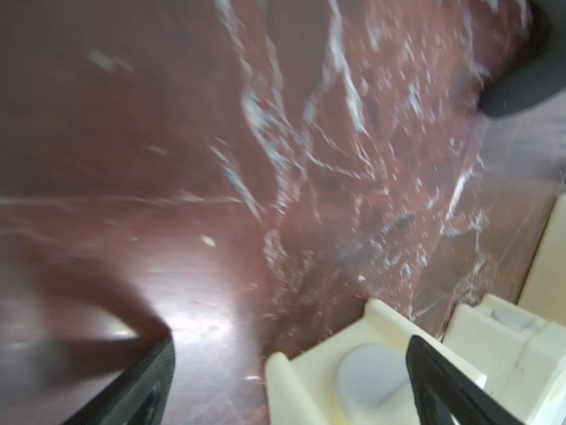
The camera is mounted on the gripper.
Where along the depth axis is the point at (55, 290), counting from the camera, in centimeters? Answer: roughly 7.4cm
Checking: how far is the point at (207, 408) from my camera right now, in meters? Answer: roughly 0.117m
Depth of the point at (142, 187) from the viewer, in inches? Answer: roughly 3.0in
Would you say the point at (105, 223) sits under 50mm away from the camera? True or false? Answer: false
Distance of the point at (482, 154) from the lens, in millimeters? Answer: roughly 183mm
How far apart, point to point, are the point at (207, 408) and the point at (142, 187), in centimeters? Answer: roughly 10.5cm
